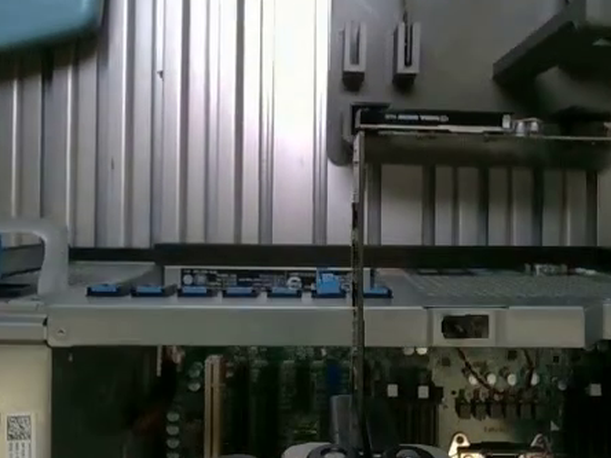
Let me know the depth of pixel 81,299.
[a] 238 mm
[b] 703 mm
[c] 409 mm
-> [a] 238 mm
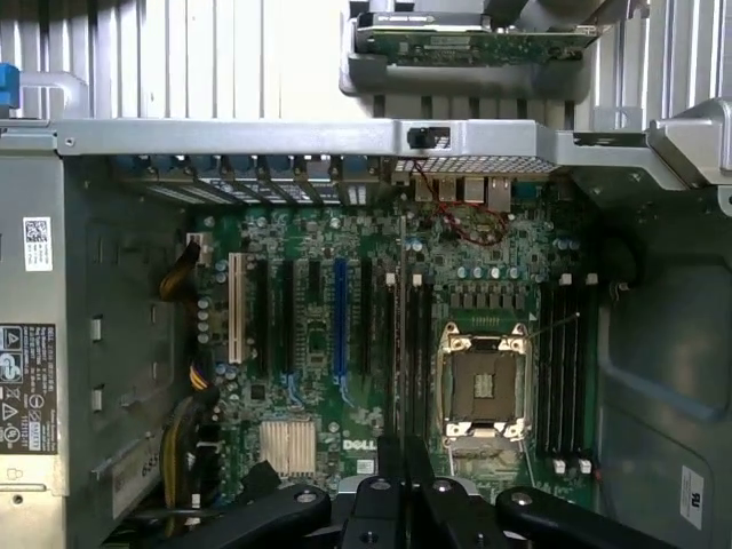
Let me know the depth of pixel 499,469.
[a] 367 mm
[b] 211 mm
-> [a] 367 mm
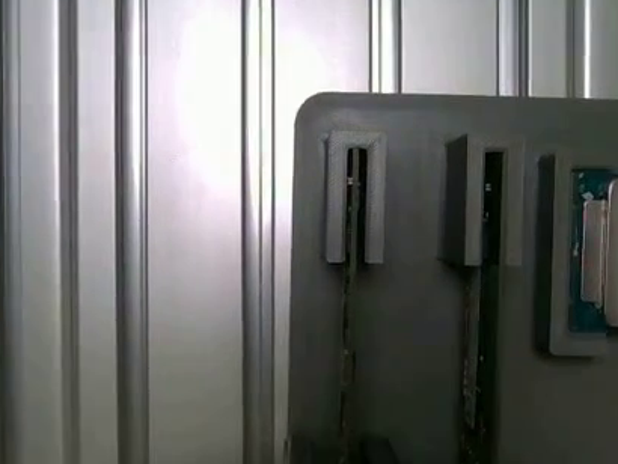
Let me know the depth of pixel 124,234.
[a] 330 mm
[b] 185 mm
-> [b] 185 mm
